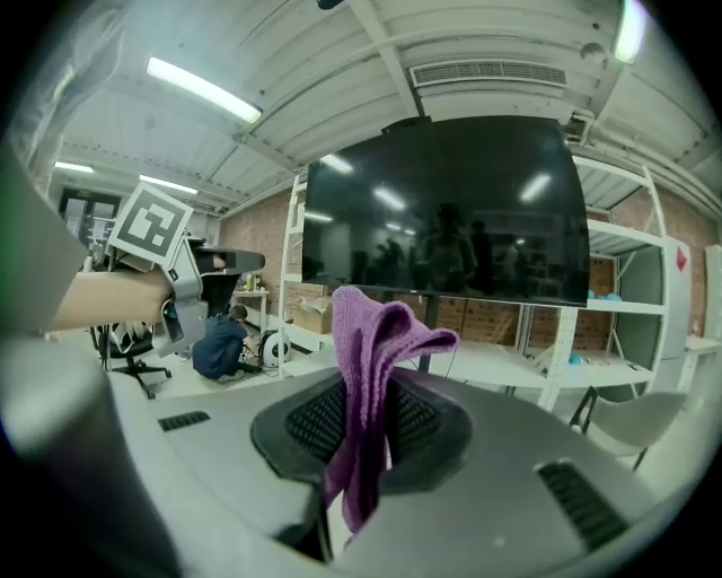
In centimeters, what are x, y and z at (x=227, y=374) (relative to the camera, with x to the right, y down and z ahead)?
(-123.2, 79.5, 119.5)

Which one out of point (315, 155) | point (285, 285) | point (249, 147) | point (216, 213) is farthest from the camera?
point (216, 213)

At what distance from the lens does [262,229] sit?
289.1cm

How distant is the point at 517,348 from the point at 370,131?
2732 mm

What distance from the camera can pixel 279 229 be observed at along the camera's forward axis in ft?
8.54

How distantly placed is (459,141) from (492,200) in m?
0.27

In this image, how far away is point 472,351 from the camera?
1.05 m

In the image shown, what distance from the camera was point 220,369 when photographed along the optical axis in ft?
3.69

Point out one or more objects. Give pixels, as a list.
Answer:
- purple cloth (367, 362)

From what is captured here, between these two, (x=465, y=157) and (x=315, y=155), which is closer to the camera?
(x=465, y=157)

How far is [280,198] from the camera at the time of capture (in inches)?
104.92

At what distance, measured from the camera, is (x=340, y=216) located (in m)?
0.76

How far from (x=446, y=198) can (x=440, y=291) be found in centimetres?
32.9

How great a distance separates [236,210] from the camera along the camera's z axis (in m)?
3.53

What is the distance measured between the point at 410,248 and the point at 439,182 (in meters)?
0.27

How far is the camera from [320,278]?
83.8cm

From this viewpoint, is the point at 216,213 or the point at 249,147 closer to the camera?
the point at 249,147

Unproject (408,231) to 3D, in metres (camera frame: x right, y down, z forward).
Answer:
(0.165, -0.199, 0.602)
